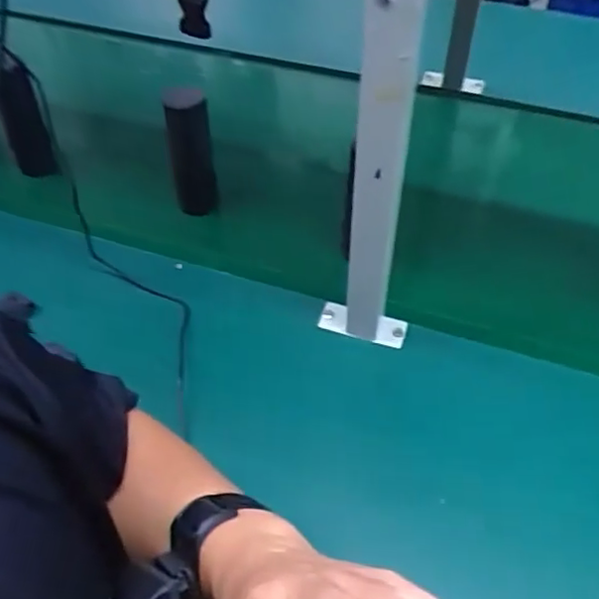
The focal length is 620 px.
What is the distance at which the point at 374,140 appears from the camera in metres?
0.538

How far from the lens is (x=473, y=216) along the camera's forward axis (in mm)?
841

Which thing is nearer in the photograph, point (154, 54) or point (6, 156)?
point (6, 156)

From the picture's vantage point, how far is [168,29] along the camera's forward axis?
1153 mm

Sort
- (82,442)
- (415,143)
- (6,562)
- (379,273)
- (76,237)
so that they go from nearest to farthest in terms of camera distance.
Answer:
(6,562) < (82,442) < (379,273) < (76,237) < (415,143)

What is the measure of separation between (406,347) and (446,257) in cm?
20.3

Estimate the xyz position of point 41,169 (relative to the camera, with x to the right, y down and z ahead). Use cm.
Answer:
(-38.8, -19.6, 92.4)

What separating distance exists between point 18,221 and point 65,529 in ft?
2.173

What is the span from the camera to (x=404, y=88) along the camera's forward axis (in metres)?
0.470

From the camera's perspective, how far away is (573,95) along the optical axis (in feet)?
4.607

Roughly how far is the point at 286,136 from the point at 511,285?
0.393 metres

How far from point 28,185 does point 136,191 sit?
0.512 ft

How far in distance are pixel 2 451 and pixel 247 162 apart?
75.9 centimetres

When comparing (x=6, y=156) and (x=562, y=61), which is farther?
(x=562, y=61)

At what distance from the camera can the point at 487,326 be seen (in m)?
0.846

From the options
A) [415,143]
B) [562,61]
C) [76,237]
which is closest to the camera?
[76,237]

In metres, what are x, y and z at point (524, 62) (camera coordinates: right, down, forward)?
(0.505, -0.532, 1.383)

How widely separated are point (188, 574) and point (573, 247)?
66.4 cm

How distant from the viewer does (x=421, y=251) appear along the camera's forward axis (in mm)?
858

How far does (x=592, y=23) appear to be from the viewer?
1.238 metres

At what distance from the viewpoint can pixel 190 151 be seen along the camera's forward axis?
2.665 feet

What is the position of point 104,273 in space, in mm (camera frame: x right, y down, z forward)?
(-248, -33, 781)

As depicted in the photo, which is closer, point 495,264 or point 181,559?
point 181,559
